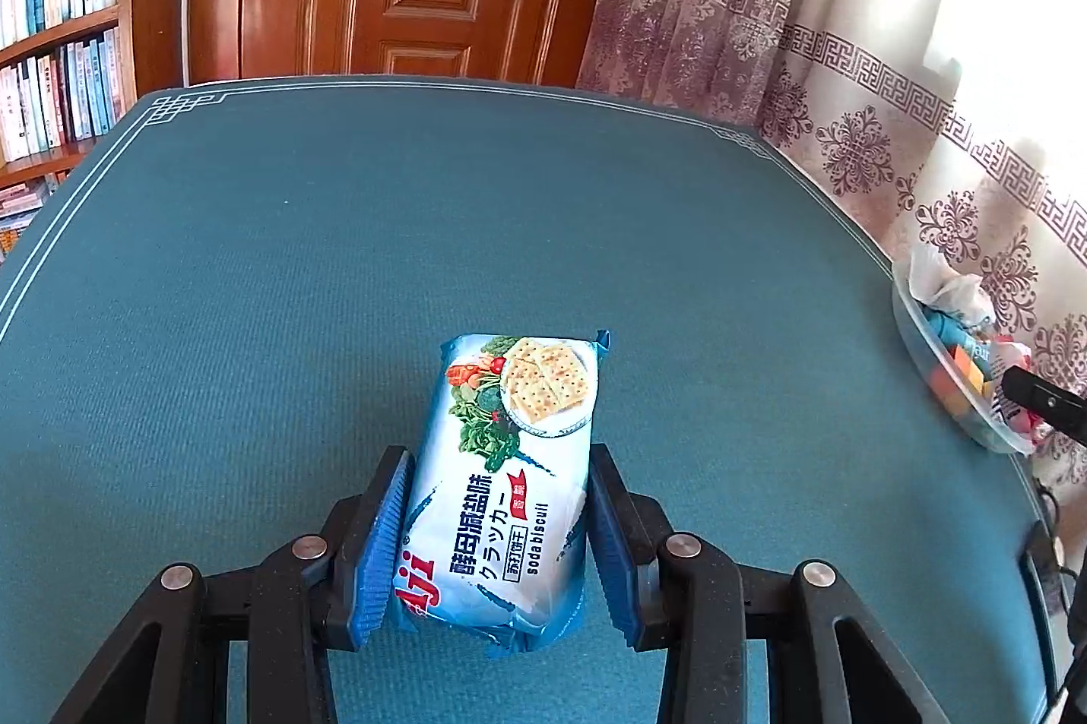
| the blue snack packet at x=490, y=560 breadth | 3.7 centimetres |
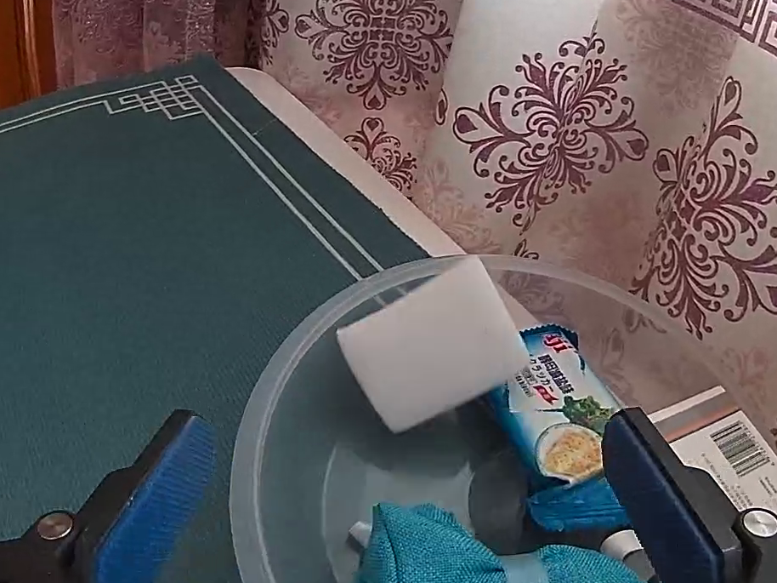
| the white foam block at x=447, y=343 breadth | 5.6 centimetres |
